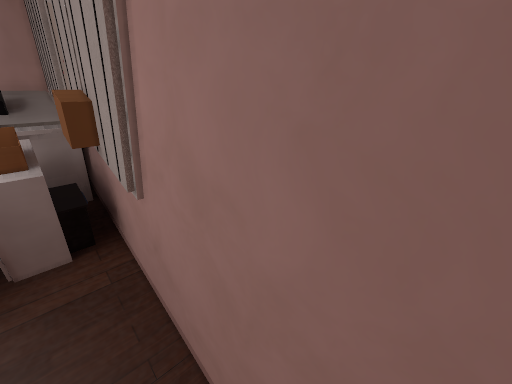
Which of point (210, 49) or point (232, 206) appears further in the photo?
point (232, 206)

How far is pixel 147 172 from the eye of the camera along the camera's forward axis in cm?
137.6

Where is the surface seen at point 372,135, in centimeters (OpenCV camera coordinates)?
(20.6, -10.0, 44.0)

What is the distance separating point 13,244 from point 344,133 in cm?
230.9

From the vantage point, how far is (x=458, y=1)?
0.318 metres

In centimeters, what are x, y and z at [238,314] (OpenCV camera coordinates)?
(-7.1, 49.9, 101.3)

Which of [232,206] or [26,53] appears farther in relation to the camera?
[26,53]

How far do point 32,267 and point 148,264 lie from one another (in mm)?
886

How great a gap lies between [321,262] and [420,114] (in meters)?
0.380

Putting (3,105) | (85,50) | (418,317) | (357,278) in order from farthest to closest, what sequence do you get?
(3,105) > (85,50) > (357,278) > (418,317)

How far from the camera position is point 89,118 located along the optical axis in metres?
1.584

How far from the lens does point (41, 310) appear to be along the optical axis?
1.754 m

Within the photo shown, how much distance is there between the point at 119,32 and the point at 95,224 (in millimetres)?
2038

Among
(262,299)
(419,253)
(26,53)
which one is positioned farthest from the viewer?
(26,53)

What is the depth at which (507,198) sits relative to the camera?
0.333 meters

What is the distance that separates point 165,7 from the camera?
2.670ft

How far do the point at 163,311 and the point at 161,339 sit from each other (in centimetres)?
20.6

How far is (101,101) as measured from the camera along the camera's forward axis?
1.387 metres

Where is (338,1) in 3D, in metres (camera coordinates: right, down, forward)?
(0.140, -0.324, 0.422)

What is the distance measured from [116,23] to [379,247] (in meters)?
1.288

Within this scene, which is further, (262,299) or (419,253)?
(262,299)

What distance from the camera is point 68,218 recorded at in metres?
2.006

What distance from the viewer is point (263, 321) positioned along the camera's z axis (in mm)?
883
